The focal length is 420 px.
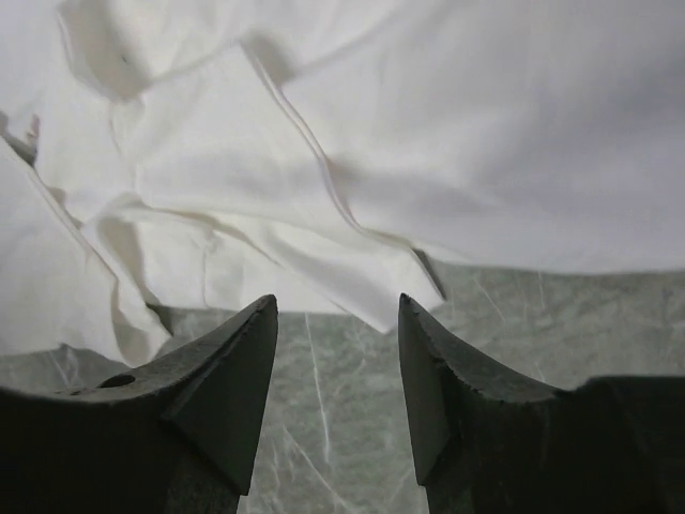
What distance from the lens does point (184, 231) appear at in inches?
10.91

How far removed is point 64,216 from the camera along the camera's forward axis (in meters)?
0.305

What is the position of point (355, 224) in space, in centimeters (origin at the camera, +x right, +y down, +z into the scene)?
(0.3, -1.7, 23.3)

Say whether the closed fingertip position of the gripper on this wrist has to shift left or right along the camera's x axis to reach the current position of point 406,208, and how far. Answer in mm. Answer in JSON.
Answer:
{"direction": "right", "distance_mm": 36}

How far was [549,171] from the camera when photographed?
0.207 meters

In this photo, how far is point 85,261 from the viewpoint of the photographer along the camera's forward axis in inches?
12.22

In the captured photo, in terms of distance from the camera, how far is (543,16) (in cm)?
18.2

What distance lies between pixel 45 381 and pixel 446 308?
42.4 cm

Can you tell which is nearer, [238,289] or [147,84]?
[147,84]

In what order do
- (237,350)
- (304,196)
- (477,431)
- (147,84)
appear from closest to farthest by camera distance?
(477,431) → (237,350) → (304,196) → (147,84)

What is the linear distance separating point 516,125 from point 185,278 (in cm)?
23.3

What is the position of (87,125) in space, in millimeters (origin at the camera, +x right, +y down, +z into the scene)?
(-163, -80, 258)

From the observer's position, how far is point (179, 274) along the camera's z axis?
298 millimetres

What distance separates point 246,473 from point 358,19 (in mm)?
199

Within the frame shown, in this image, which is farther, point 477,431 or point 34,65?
point 34,65

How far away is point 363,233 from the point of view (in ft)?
0.782

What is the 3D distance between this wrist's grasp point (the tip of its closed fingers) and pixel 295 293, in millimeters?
140

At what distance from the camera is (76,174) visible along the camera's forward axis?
289 mm

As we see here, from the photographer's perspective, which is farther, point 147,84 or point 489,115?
point 147,84

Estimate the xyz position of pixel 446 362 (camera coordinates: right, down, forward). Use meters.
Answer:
(0.020, 0.022, 0.088)

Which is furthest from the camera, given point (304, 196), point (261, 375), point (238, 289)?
point (238, 289)

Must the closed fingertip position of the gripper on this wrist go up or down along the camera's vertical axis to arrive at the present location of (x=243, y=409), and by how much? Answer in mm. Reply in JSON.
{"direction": "down", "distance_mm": 20}

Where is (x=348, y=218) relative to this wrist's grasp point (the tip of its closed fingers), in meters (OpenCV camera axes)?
(0.004, -0.038, 0.080)

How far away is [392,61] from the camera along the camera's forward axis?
0.681 ft

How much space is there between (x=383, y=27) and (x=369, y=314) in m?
0.162

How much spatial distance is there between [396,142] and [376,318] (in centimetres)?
11.0

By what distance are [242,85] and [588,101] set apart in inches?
6.78
